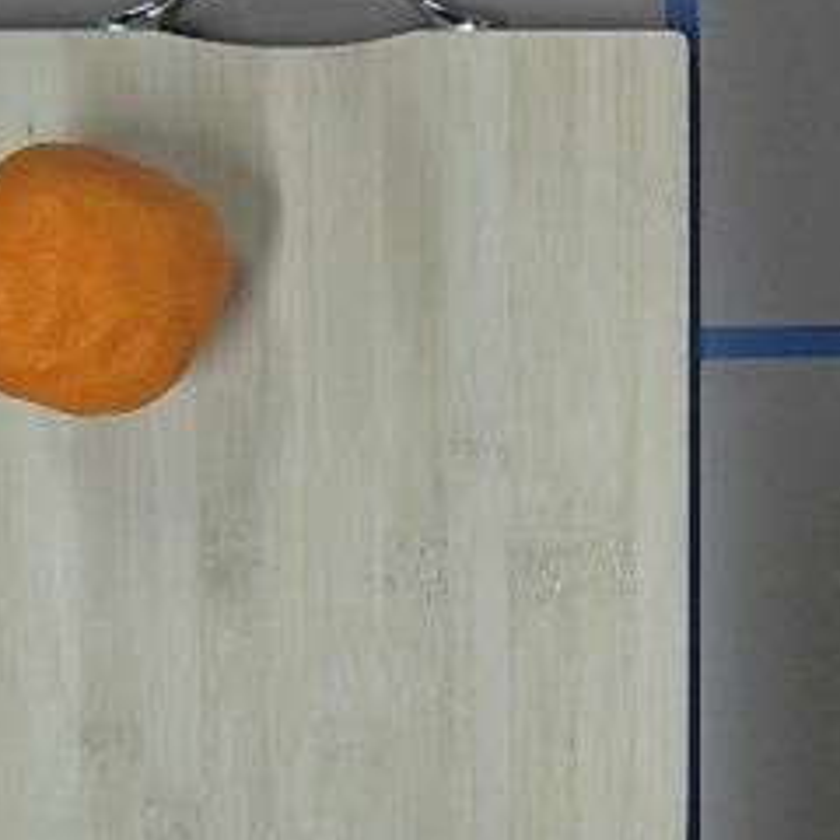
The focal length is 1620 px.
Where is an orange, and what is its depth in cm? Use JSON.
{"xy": [82, 278], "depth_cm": 42.3}
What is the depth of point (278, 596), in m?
0.506
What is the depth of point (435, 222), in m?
0.493
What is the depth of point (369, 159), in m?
0.491
